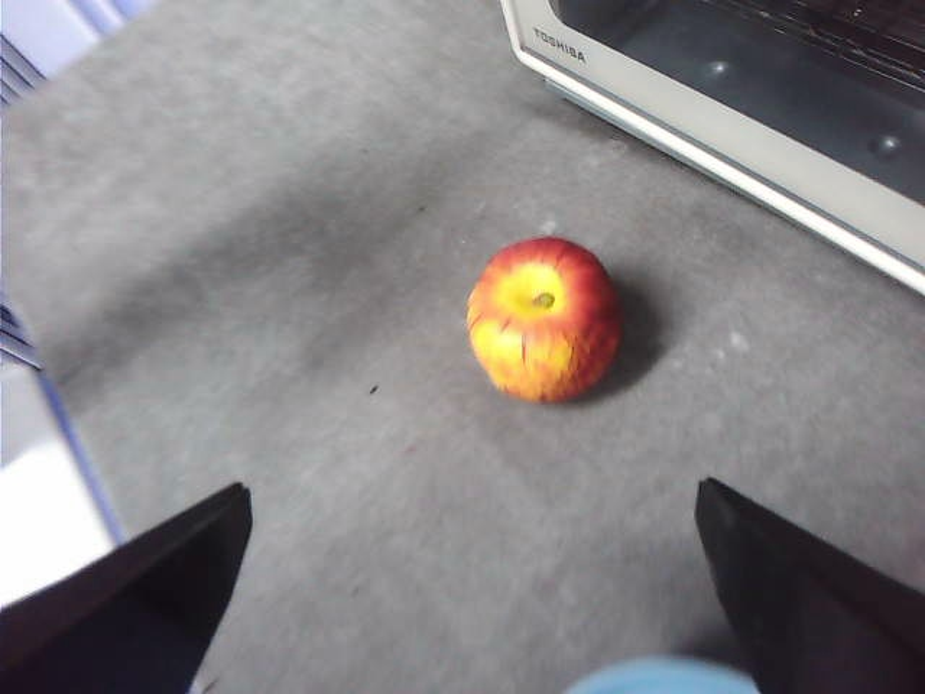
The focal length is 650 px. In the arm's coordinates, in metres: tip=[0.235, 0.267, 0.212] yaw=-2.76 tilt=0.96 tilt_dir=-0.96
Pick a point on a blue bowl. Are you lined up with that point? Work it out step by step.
Blue bowl: at (667, 671)
Where the gripper would land if it went straight down: (605, 641)
Offset right in the image ~ 0.026 m
Offset up in the image ~ -0.017 m
Image right, in the arm's axes = (cos(yaw), sin(yaw)) = (cos(-2.76), sin(-2.76)) = (-0.928, -0.372)
Image up, in the arm's axes = (-sin(yaw), cos(yaw)) = (0.372, -0.928)
Move = offset right * image right + offset up * image up = 0.026 * (-0.928, -0.372) + (-0.017) * (0.372, -0.928) = (-0.030, 0.006) m
Target = tip + move = (0.235, 0.267) + (-0.030, 0.006) = (0.205, 0.273) m
Distance to move = sqrt((-0.030)**2 + 0.006**2) = 0.031 m
Lined up (within 0.02 m)? 0.031 >= 0.02, so no
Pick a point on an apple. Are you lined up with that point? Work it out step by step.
Apple: at (544, 318)
Where the gripper would land if it went straight down: (605, 641)
Offset right in the image ~ -0.006 m
Offset up in the image ~ 0.118 m
Image right, in the arm's axes = (cos(yaw), sin(yaw)) = (cos(-2.76), sin(-2.76)) = (-0.928, -0.372)
Image up, in the arm's axes = (-sin(yaw), cos(yaw)) = (0.372, -0.928)
Move = offset right * image right + offset up * image up = -0.006 * (-0.928, -0.372) + 0.118 * (0.372, -0.928) = (0.049, -0.107) m
Target = tip + move = (0.235, 0.267) + (0.049, -0.107) = (0.284, 0.160) m
Distance to move = sqrt(0.049**2 + (-0.107)**2) = 0.118 m
Lined up (within 0.02 m)? 0.118 >= 0.02, so no
